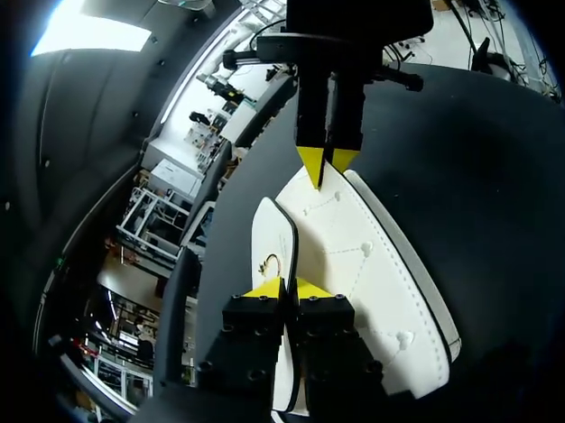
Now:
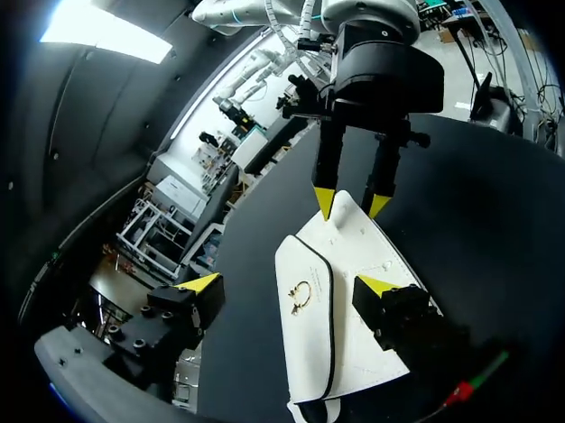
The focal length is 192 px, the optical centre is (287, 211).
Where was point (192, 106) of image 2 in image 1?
[180, 88]
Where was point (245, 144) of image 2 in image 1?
[234, 119]
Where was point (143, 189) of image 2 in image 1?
[138, 177]
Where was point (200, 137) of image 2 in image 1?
[191, 117]
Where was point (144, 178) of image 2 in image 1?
[139, 166]
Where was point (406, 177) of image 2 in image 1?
[398, 129]
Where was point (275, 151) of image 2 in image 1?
[265, 122]
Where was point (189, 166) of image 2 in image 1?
[182, 147]
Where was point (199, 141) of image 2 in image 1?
[189, 121]
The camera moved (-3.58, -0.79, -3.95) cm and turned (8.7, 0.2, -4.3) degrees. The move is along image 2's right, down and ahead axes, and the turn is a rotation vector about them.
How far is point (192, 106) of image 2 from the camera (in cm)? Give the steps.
Match in image 1: (180, 88)
Lens distortion: too large to triangulate
Estimated depth ≈ 453.1 cm
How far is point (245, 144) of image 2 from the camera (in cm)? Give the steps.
Match in image 1: (234, 119)
Lens distortion: too large to triangulate
Estimated depth ≈ 154.5 cm
